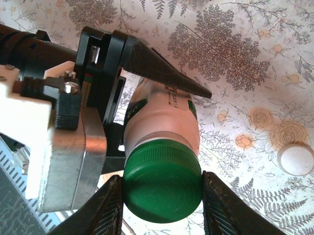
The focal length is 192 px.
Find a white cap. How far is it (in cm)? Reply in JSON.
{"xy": [296, 160], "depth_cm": 23.8}
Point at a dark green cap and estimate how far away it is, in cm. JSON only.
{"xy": [162, 184], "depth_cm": 9.0}
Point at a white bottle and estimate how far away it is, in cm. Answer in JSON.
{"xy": [164, 117], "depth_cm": 11.6}
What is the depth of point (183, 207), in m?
0.09
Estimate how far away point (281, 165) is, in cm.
24.5
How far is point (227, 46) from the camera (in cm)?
27.8
